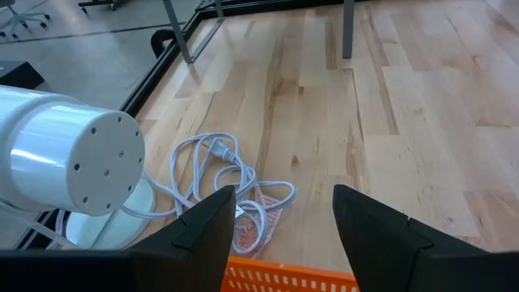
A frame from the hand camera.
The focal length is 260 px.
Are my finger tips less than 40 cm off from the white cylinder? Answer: yes
